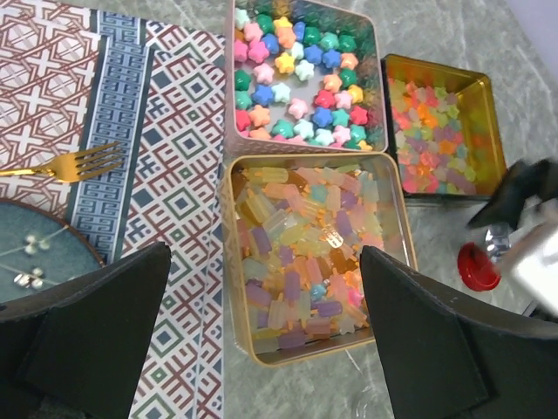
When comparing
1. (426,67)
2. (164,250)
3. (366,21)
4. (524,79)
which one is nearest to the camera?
(164,250)

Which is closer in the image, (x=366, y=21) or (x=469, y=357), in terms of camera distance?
(x=469, y=357)

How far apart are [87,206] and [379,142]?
0.31 metres

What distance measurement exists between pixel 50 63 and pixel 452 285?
50.4cm

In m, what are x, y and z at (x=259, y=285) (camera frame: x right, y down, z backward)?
(-0.018, 0.071, -0.329)

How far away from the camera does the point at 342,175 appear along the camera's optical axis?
0.38 m

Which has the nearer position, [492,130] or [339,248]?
[339,248]

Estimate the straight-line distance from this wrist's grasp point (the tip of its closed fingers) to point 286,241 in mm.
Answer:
199

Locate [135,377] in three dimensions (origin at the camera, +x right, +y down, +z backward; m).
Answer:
(-0.049, 0.057, -0.117)

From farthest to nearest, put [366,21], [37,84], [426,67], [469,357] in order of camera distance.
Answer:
[426,67]
[366,21]
[37,84]
[469,357]

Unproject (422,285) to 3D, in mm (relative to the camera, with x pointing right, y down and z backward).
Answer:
(41, 21, -97)

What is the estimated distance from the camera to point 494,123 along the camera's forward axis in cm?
44.6

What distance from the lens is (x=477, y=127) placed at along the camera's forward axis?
18.26 inches

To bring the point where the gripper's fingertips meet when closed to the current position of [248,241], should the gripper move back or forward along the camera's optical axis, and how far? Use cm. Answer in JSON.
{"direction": "forward", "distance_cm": 18.2}

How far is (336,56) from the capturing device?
40.7cm

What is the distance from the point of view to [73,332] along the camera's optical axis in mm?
81

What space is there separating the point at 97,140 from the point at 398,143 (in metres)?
0.33

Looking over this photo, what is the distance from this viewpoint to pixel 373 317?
0.421 ft

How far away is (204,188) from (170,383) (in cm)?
17.9

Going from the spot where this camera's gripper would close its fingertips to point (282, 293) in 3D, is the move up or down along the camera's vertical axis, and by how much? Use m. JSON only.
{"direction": "down", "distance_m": 0.063}

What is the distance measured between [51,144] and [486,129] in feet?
1.67

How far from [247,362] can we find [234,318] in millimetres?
47

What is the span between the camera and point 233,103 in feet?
1.05

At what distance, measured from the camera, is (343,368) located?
0.36m

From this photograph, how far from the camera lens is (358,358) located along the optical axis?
14.43 inches

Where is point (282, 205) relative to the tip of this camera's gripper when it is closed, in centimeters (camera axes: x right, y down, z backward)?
(1.1, -2.4, -20.0)

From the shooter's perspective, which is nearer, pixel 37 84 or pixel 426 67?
pixel 37 84
